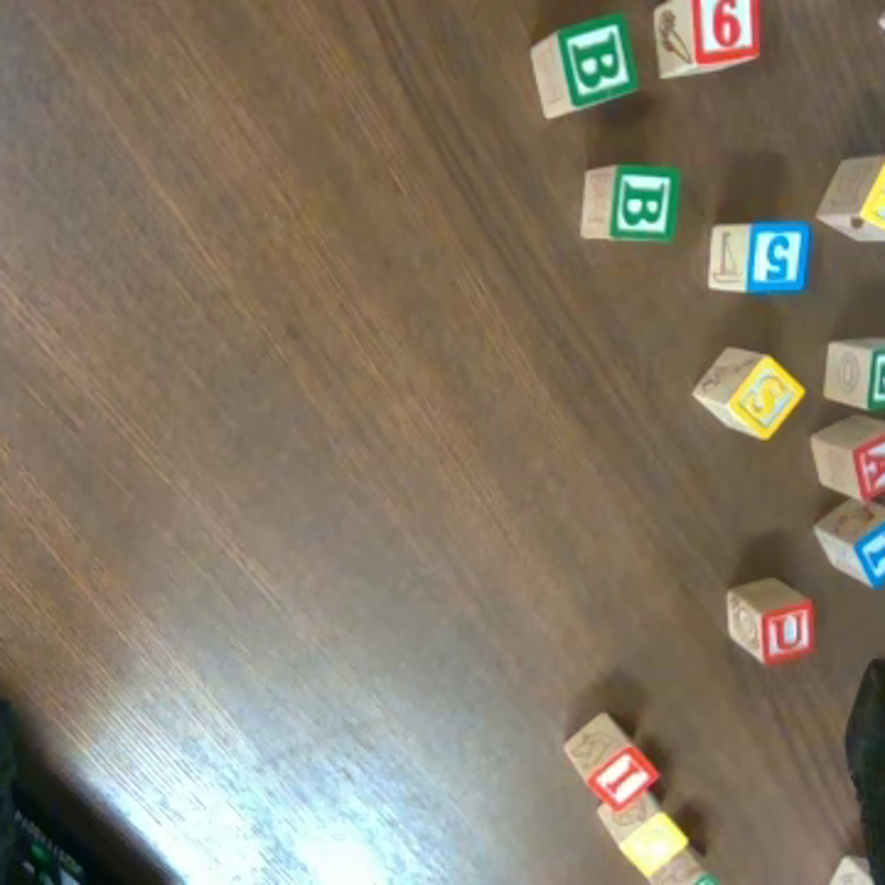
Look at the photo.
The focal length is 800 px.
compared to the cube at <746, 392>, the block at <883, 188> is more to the right in this shot.
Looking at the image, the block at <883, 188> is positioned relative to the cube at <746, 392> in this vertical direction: up.
